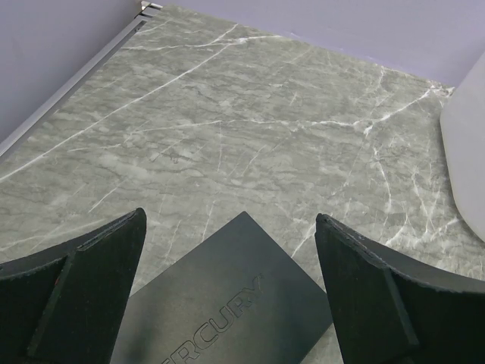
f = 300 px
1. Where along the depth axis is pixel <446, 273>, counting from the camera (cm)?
7.9 cm
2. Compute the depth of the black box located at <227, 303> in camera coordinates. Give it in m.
0.193 m
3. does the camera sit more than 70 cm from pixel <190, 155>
no
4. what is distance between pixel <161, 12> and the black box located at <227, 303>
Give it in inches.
16.7 in
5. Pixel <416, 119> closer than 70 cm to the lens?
yes
